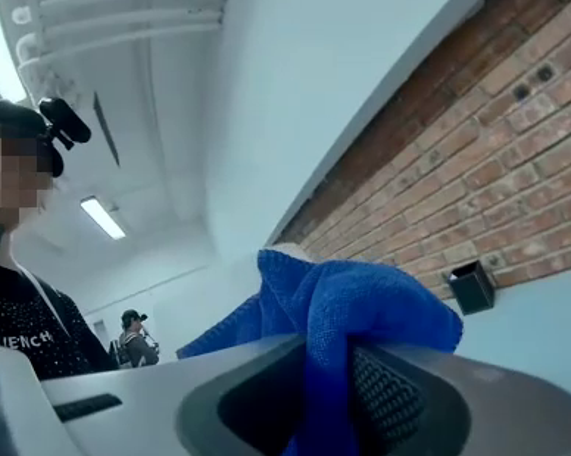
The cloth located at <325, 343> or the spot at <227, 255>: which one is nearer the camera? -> cloth located at <325, 343>
